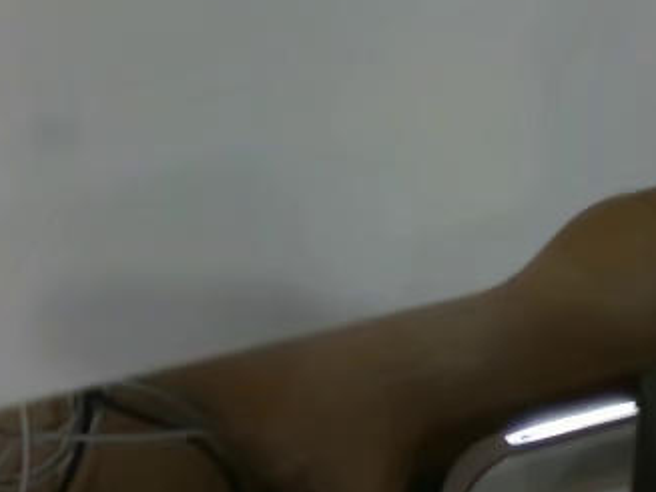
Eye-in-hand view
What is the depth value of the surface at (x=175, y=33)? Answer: 48.3 cm
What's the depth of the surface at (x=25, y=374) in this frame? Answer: 48.1 cm
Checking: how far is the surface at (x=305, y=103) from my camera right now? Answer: 48.5 cm
